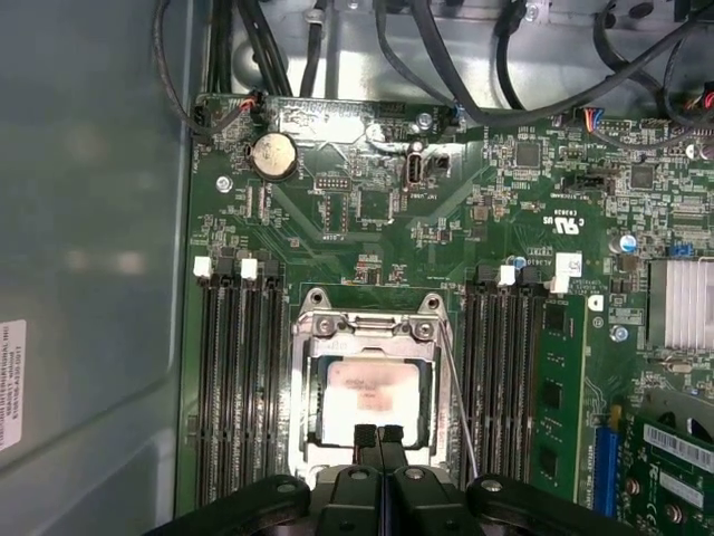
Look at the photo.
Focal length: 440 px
1. i need the depth for the thin metal lever rod at column 457, row 391
Answer in a sentence.
The distance between the camera and the thin metal lever rod at column 457, row 391 comes out to 21.0 cm.
2. Depth reading at the cpu cover at column 367, row 326? Answer in a sentence.
The camera depth at the cpu cover at column 367, row 326 is 20.6 cm.
3. What is the distance between the camera and pixel column 47, row 465? Answer in a sentence.
The picture puts pixel column 47, row 465 at a depth of 11.9 cm.
4. How far is pixel column 470, row 455 from where the picture was taken? Answer in a sentence.
Pixel column 470, row 455 has a depth from the camera of 21.0 cm.
